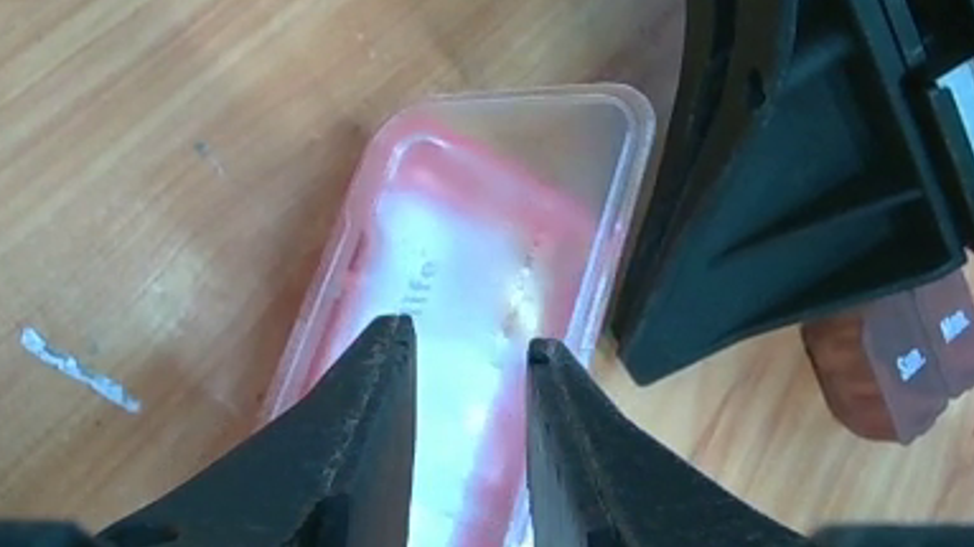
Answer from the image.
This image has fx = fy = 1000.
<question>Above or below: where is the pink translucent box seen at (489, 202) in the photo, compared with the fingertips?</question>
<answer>above</answer>
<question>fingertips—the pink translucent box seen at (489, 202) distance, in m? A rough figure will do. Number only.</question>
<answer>0.08</answer>
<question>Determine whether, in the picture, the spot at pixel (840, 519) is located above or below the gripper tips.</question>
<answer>below</answer>
